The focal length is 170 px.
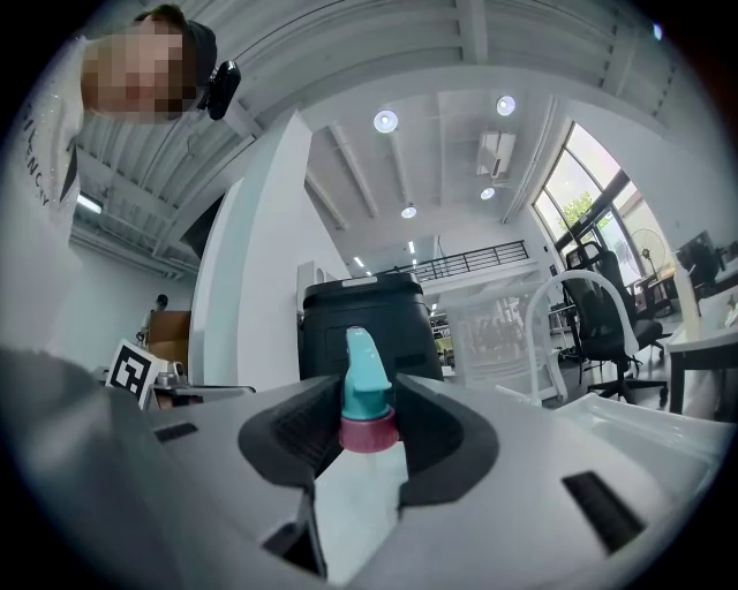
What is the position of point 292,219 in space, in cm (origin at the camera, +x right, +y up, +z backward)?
(-33.1, 31.9, -68.7)

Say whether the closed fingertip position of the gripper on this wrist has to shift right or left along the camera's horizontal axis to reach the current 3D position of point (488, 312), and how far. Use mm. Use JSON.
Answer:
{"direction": "right", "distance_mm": 476}

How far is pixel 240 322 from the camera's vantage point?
38.5 centimetres

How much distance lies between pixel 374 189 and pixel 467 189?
10.100 ft

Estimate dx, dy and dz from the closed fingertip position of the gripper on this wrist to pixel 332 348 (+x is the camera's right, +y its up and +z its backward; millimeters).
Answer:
(-123, -148, -498)

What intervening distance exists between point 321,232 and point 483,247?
5197 millimetres

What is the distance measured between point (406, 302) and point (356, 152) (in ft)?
16.076

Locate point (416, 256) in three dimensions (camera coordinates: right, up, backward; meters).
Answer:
(1.748, 1.334, -6.144)

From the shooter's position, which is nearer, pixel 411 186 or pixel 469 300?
pixel 469 300

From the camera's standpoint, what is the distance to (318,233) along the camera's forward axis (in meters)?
2.767

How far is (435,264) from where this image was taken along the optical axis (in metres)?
5.735

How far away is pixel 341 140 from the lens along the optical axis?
3411 mm

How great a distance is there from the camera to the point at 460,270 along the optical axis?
5335 millimetres

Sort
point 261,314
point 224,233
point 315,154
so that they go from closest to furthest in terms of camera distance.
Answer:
point 261,314
point 224,233
point 315,154

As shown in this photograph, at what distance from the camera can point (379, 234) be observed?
20.130 ft

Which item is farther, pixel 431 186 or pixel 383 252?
pixel 383 252

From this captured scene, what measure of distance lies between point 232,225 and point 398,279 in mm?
652

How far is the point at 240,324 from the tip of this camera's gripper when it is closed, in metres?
0.423

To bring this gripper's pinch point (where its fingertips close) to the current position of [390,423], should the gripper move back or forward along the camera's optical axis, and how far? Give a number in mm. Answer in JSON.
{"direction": "back", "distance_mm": 25}

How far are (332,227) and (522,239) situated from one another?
6790 millimetres

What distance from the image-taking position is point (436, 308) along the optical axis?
5.619 m

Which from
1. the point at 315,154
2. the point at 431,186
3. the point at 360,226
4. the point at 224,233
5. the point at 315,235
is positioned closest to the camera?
the point at 224,233

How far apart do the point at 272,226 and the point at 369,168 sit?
5.003 metres

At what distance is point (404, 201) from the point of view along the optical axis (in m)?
5.511

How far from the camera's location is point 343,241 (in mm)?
6586

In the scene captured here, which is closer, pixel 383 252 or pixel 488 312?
pixel 488 312

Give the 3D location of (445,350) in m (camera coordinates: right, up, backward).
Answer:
(1.599, -1.209, -3.357)
